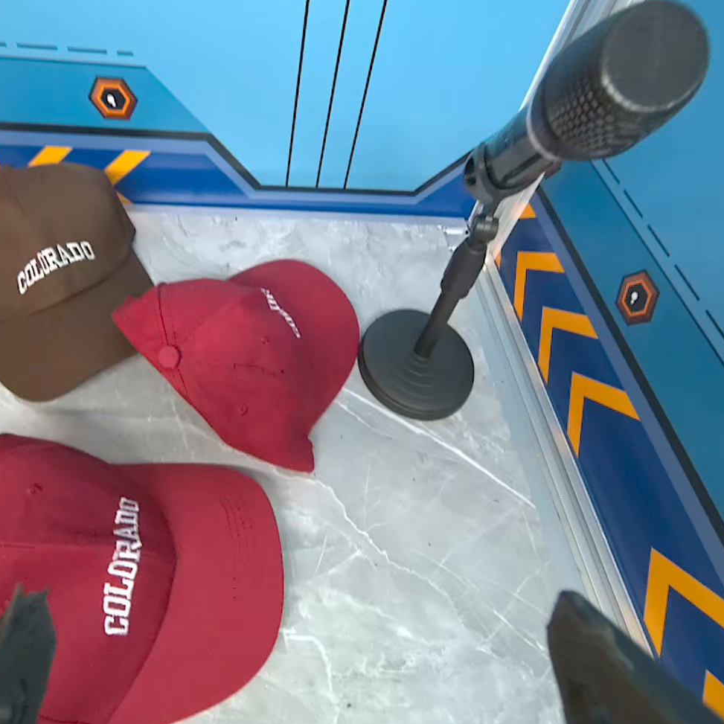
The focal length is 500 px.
Measured against the claw, the black microphone stand @ (416, 362) lies right.
